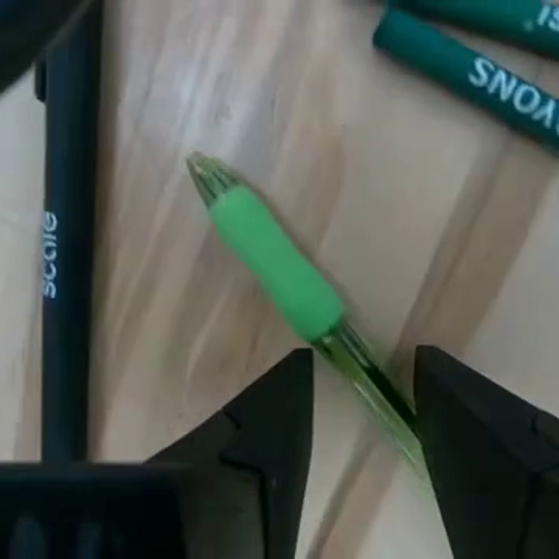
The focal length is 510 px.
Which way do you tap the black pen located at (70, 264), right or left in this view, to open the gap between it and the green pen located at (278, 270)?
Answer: Left.
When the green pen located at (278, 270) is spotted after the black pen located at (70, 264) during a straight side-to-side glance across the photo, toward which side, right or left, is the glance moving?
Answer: Right.
